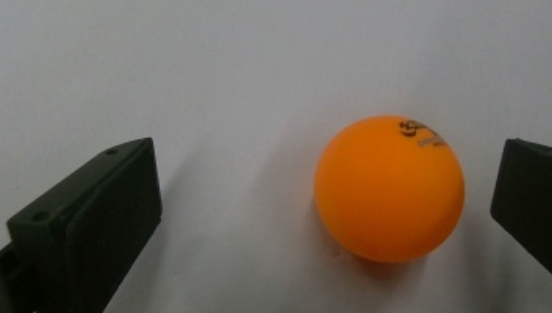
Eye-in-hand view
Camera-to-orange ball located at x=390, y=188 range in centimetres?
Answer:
7.9cm
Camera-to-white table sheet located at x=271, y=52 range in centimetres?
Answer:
13.3cm
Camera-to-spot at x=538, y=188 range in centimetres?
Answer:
7.5cm
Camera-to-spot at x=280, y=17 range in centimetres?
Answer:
14.1cm
